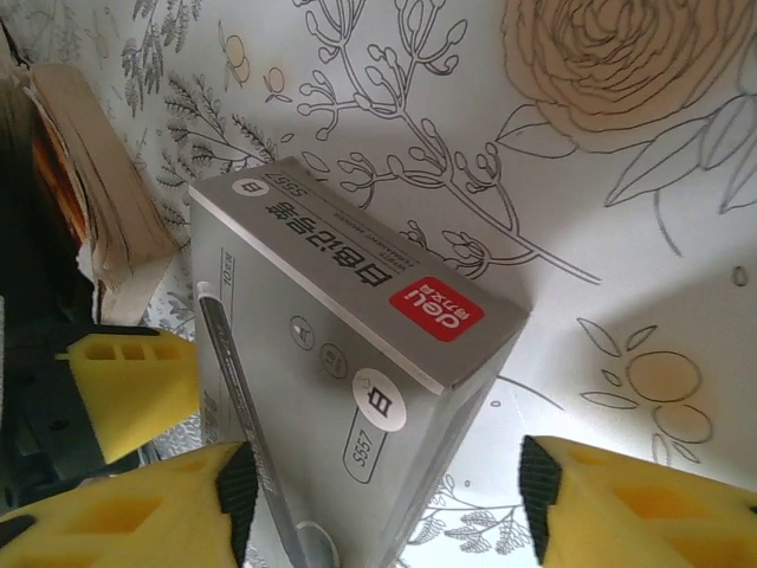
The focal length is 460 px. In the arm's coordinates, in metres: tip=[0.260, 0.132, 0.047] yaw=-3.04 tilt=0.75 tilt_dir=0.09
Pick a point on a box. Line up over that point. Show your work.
Box: pixel (343, 355)
Where the gripper would land: (399, 450)
Offset right in the image ≈ -0.015 m
Offset up in the image ≈ 0.018 m
Image right, in the arm's axes = (cos(yaw), sin(yaw)) = (cos(-3.04), sin(-3.04)) = (-0.995, -0.101)
Image up, in the arm's axes = (-sin(yaw), cos(yaw)) = (0.101, -0.995)
Move = offset right · image right + offset up · image up = -0.015 · (-0.995, -0.101) + 0.018 · (0.101, -0.995) = (0.017, -0.016) m
Target = tip + move = (0.260, 0.132) + (0.017, -0.016) = (0.277, 0.116) m
Distance to move = √(0.017² + (-0.016)²) = 0.023 m
Lined up to begin with (within 0.02 m)? 0.023 ≥ 0.02, so no
